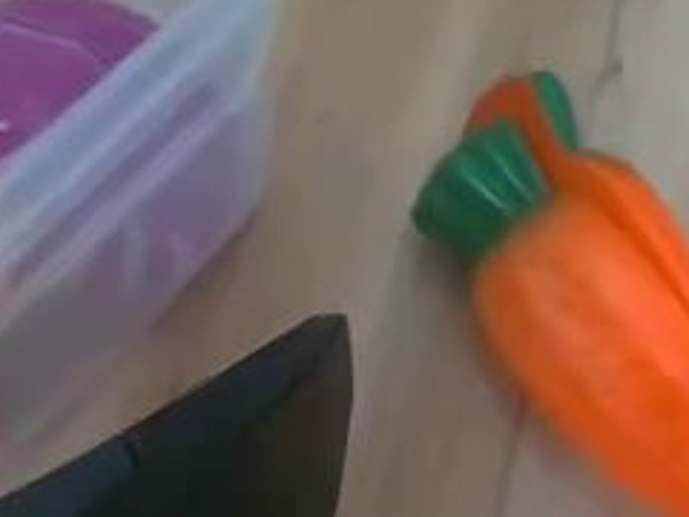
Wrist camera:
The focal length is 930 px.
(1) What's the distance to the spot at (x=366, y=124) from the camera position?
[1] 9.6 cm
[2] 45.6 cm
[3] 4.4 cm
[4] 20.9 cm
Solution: 4
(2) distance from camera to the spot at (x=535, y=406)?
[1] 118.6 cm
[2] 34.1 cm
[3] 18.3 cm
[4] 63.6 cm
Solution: 3
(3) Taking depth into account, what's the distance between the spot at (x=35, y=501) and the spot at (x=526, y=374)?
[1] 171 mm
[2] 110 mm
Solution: 2
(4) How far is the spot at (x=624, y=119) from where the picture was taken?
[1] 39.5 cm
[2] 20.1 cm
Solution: 2
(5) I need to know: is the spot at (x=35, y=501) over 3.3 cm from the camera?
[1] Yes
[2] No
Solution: 1
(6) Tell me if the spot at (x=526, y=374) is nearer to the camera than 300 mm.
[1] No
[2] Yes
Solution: 2
